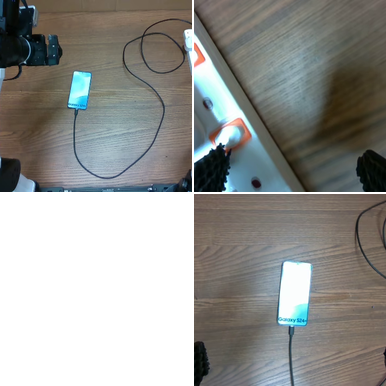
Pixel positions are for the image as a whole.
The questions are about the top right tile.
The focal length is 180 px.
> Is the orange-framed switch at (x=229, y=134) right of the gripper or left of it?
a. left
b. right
a
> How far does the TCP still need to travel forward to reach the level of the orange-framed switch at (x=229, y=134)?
1.3 centimeters
